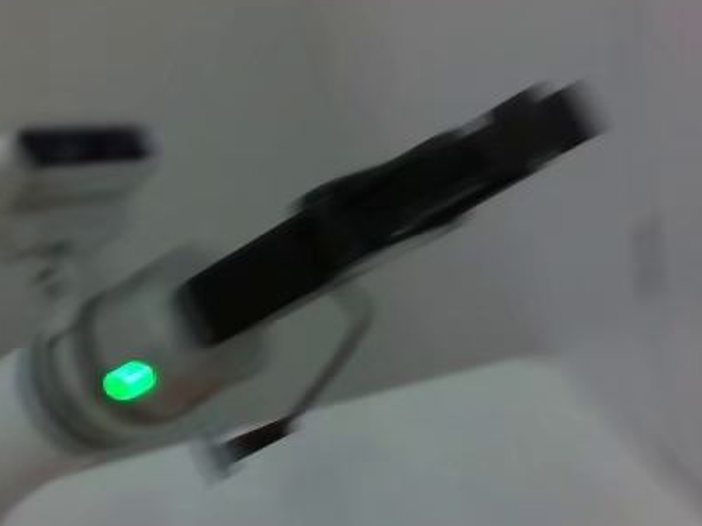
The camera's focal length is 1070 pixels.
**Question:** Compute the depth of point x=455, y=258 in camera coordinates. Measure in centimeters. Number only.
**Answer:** 87.5

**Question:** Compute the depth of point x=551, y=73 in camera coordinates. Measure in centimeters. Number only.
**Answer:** 66.8

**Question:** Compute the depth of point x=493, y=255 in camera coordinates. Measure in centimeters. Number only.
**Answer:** 86.2

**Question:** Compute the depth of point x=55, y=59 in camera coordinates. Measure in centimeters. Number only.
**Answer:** 79.9

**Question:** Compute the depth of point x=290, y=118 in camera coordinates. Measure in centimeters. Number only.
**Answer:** 85.6

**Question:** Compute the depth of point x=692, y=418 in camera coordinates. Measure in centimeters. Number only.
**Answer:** 65.2

